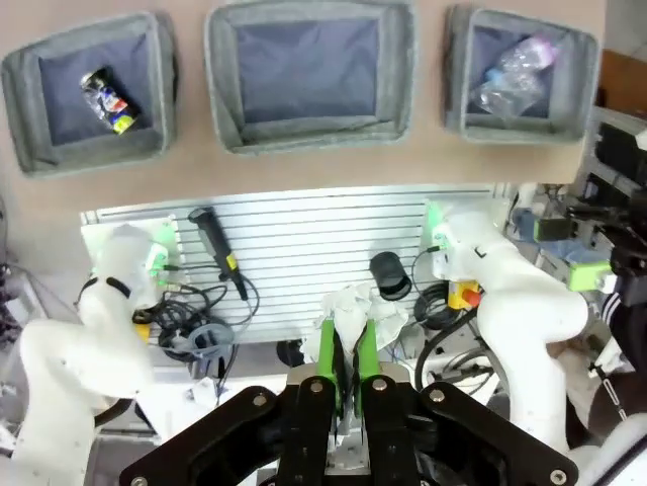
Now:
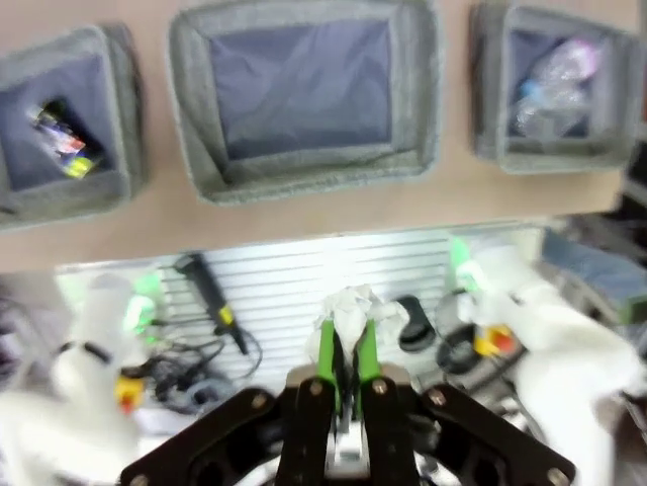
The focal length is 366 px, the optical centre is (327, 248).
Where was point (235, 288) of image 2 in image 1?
[240, 238]
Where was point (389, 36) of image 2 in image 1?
[378, 32]
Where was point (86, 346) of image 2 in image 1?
[109, 282]
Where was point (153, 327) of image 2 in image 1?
[165, 272]
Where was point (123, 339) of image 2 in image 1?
[140, 279]
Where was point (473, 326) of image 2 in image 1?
[447, 283]
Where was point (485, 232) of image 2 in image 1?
[459, 199]
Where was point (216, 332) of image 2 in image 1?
[221, 278]
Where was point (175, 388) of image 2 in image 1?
[178, 333]
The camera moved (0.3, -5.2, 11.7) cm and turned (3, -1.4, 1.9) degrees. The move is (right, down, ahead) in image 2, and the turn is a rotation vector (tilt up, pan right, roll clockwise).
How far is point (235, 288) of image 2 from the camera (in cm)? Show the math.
Match in image 1: (240, 238)
Lens distortion: small
Without the rotation = (240, 238) rotated by (-3, 1.4, -1.9) degrees = (249, 260)
Parallax in y = 260 - 288 = -28 px
Pixels from centre = 260 - 248 = 12 px
Depth = (focal length * move down - pixels from centre * move ahead) / parallax = (366 * (-5.2) - 12 * 11.7) / (-28) = (-1903.2 - 140.4) / (-28) = -2043.6 / (-28) = 73.0 cm
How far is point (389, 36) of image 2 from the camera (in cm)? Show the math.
Match in image 1: (378, 32)
Lens distortion: too large to triangulate
Estimated depth ~ 38.9 cm
